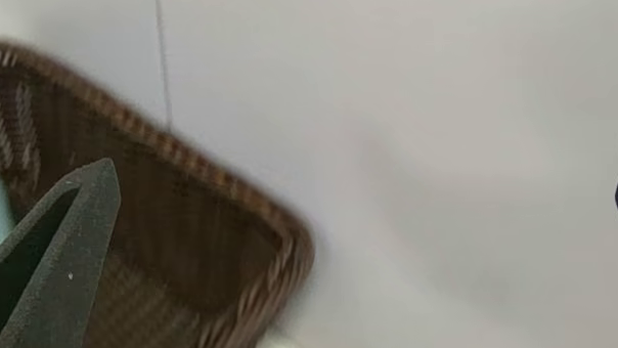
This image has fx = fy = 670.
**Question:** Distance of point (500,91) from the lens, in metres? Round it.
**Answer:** About 0.22m.

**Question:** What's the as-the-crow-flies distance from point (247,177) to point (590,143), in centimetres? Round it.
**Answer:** About 18cm.

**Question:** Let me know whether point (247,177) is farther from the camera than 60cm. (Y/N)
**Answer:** N.

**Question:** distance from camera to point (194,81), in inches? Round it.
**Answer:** About 13in.

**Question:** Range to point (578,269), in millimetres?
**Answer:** About 227mm.

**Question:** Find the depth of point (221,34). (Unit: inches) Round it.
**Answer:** About 12in.

